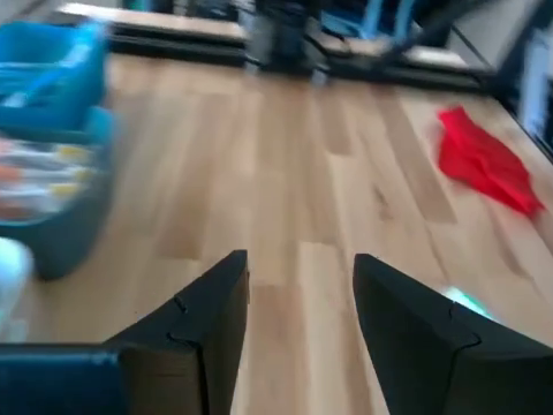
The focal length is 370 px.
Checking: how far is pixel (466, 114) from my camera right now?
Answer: 544 millimetres or so.
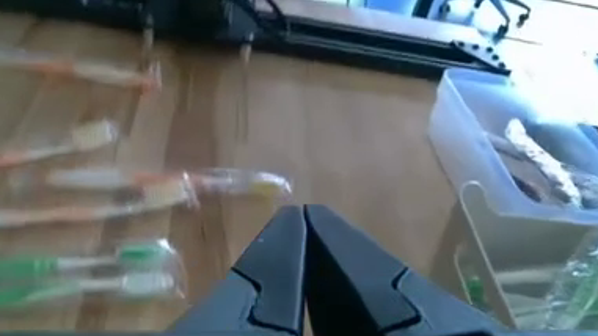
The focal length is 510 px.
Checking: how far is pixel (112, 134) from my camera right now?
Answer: 405 millimetres or so.
